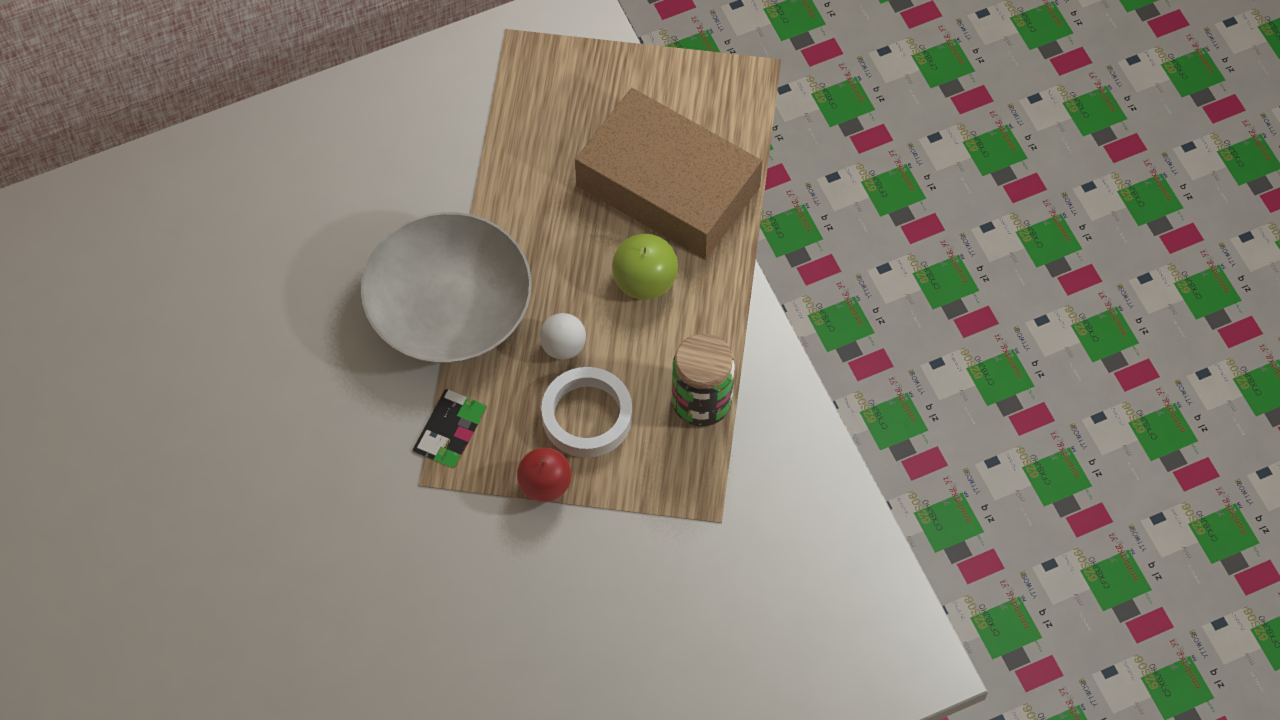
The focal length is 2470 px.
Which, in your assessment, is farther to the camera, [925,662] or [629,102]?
[629,102]

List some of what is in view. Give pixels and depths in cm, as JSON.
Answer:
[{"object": "ball", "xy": [562, 336], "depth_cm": 279.6}, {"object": "bowl", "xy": [446, 287], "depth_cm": 287.7}]

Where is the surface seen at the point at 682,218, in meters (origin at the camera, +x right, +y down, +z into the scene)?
(0.049, -0.164, 2.851)

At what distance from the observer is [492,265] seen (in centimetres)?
288.0

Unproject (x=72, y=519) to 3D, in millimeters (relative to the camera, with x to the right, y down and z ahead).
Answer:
(-633, 178, 2753)

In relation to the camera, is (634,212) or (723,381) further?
(634,212)

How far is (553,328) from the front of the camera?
2.80m

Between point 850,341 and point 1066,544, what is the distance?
43.6 cm

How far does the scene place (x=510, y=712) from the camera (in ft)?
8.70

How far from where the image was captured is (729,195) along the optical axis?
2865 millimetres

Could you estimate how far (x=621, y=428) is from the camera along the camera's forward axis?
9.097 feet

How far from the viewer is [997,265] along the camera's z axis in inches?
145.16

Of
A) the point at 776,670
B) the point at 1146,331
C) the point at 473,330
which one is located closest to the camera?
the point at 776,670

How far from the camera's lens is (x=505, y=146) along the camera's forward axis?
2968 millimetres

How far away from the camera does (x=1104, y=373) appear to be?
360.6 cm

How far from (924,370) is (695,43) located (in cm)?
66.1

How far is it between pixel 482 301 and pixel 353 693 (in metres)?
0.49

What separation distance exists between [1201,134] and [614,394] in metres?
1.38
